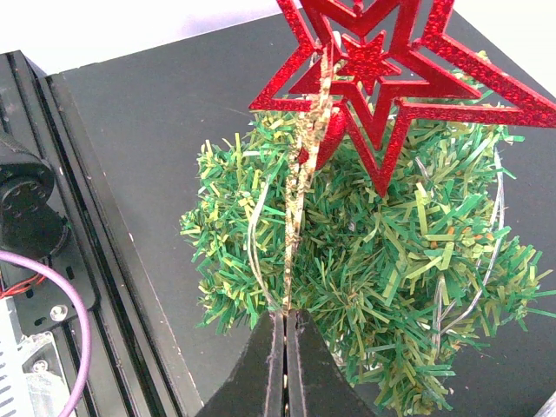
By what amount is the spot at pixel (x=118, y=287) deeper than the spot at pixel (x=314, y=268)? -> The spot at pixel (x=118, y=287) is 0.215 metres farther back.
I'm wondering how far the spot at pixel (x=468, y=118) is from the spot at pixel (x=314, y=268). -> Around 0.086 metres.
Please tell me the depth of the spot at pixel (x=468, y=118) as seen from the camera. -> Approximately 0.085 metres.
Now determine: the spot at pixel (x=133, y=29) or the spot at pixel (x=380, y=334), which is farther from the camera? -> I think the spot at pixel (x=133, y=29).
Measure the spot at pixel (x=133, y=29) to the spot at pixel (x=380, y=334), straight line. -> That's roughly 0.598 metres.
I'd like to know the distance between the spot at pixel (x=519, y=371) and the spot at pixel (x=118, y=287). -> 0.442 metres
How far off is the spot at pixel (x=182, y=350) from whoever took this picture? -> About 0.340 metres.
